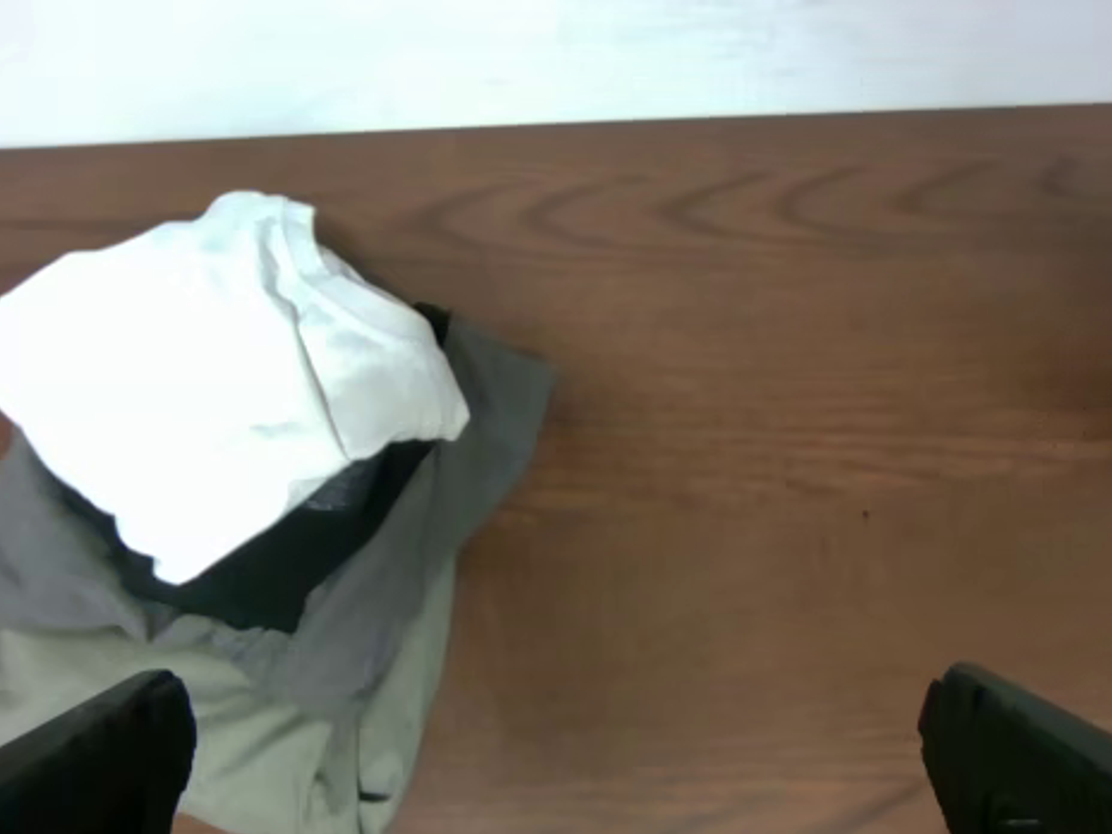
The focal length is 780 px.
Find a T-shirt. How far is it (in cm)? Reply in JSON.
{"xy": [197, 396], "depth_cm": 37.4}
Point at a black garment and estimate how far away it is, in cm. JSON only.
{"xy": [269, 571], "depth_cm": 38.5}
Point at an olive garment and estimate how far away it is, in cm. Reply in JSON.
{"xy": [281, 720], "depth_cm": 40.3}
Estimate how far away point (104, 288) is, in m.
0.386
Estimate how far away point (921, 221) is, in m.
0.634
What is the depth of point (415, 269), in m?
0.591
